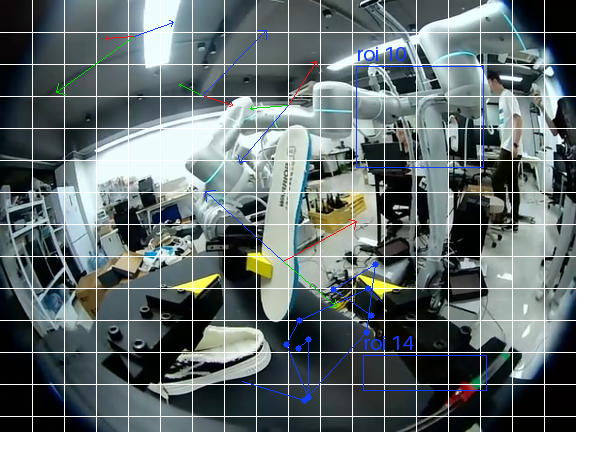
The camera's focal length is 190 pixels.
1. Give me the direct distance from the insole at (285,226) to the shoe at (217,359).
They're about 21 cm apart.
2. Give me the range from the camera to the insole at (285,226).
22 cm, roughly.
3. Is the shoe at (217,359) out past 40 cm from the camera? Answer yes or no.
No
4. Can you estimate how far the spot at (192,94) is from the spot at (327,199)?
It comes to 397 cm.
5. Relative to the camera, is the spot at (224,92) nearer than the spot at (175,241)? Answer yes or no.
No
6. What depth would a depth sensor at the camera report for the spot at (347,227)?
The depth is 240 cm.
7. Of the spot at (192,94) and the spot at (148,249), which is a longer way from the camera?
The farther one is the spot at (192,94).
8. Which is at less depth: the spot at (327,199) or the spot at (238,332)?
The spot at (238,332) is closer.
